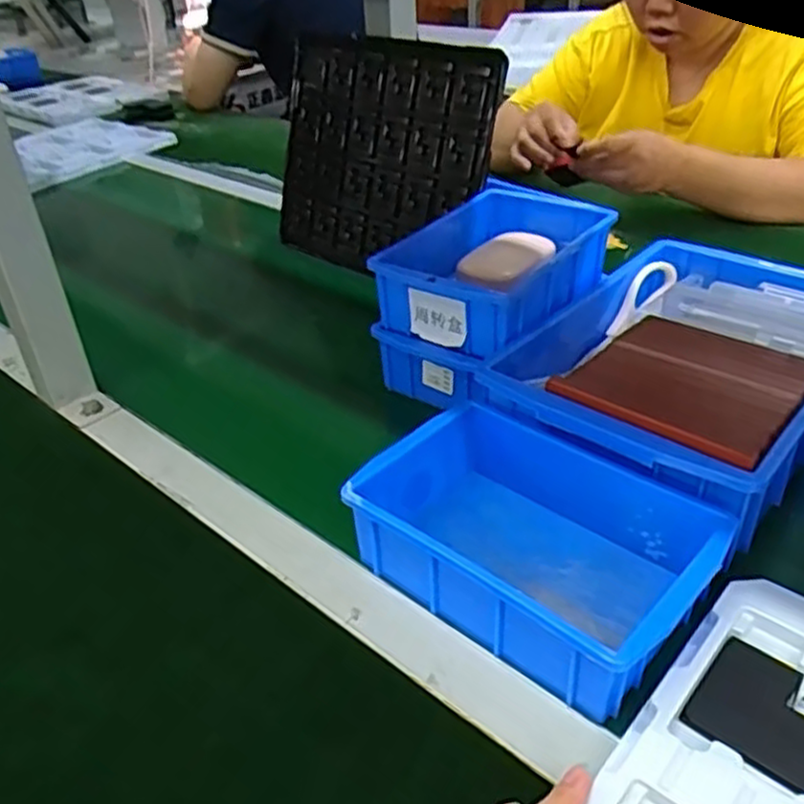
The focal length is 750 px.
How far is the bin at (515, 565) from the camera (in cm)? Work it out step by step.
Edges: (384, 449), (666, 640)
Real size: about 20.8 cm
Size in pixels = sqrt((666 - 384)^2 + (640 - 449)^2) = 341 px
Depth = focal length * real size / size in pixels = 750 * 20.8 / 341 = 45.7 cm
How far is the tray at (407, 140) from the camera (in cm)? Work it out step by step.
Edges: (365, 36), (364, 272)
Real size: about 26.7 cm
Size in pixels = sqrt((365 - 364)^2 + (272 - 36)^2) = 236 px
Depth = focal length * real size / size in pixels = 750 * 26.7 / 236 = 84.9 cm
